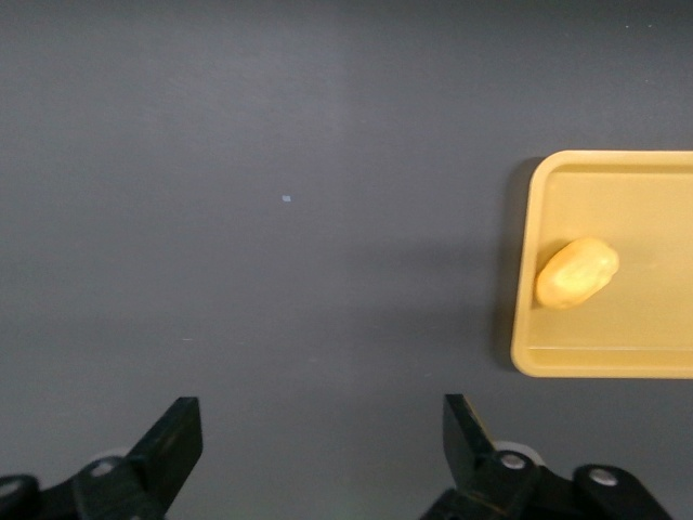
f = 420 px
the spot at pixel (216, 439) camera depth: 56.7 centimetres
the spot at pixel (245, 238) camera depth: 49.7 centimetres
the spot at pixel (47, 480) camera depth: 58.9 centimetres
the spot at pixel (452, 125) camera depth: 46.1 centimetres
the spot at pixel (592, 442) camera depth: 55.9 centimetres
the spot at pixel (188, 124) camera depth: 46.5 centimetres
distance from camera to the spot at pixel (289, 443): 56.6 centimetres
